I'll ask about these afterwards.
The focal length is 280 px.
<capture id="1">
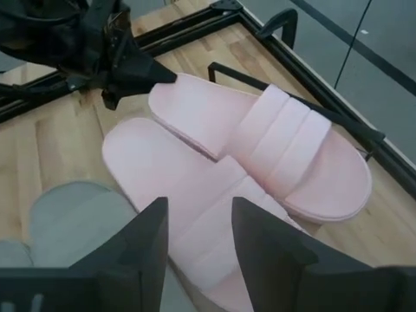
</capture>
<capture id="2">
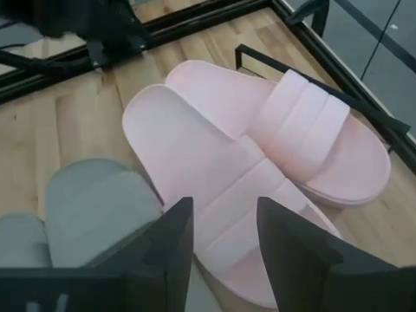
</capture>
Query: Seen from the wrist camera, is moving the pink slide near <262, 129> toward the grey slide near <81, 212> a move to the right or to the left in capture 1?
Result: left
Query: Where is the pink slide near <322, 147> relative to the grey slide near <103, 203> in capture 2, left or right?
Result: right
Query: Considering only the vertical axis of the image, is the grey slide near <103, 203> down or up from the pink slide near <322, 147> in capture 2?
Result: down
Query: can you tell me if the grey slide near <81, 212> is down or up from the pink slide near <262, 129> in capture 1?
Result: down
